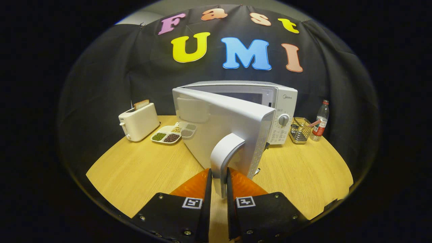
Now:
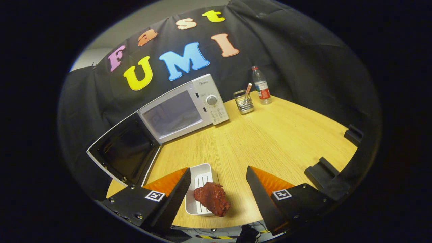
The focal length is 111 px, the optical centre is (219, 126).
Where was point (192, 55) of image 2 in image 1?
[257, 52]
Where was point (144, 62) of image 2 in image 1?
[202, 37]
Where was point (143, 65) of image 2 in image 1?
[199, 39]
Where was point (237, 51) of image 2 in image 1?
[301, 69]
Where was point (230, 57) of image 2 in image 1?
[292, 73]
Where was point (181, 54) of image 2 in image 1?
[247, 46]
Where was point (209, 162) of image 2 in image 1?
hidden
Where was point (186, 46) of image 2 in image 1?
[254, 41]
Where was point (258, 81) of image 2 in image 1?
[321, 116]
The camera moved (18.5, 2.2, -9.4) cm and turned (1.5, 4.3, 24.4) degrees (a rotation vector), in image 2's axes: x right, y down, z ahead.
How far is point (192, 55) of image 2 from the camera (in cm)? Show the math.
In image 1: (257, 52)
Lens distortion: too large to triangulate
Depth ~ 69.6 cm
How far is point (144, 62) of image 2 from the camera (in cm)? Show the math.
In image 1: (202, 37)
Lens distortion: too large to triangulate
Depth ~ 63.3 cm
